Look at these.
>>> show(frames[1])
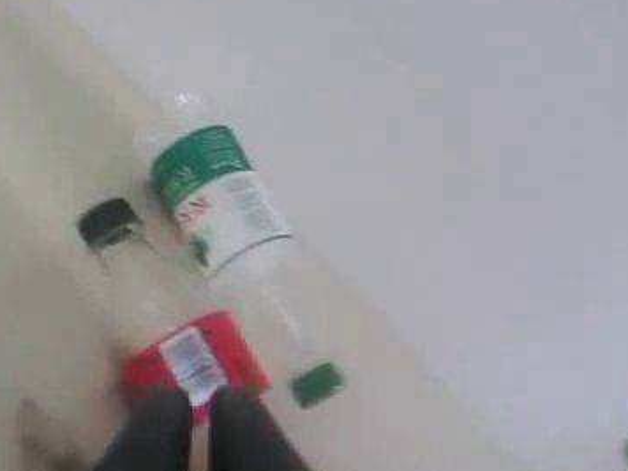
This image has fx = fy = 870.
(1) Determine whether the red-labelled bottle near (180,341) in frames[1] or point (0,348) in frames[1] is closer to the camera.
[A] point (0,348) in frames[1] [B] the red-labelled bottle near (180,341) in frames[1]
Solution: [A] point (0,348) in frames[1]
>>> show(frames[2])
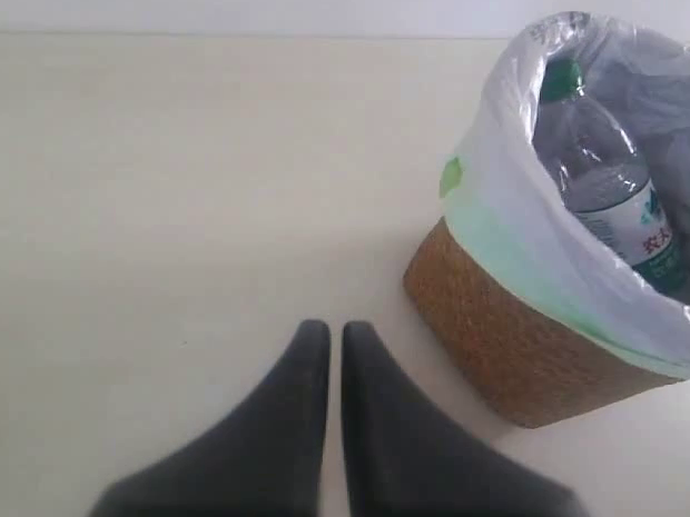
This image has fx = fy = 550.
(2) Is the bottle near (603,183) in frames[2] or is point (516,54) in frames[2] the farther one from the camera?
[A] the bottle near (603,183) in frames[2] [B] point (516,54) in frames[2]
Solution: [A] the bottle near (603,183) in frames[2]
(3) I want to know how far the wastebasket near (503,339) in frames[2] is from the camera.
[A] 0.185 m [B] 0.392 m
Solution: [B] 0.392 m
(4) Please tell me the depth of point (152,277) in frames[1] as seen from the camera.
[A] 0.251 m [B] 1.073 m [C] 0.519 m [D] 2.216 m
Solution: [C] 0.519 m
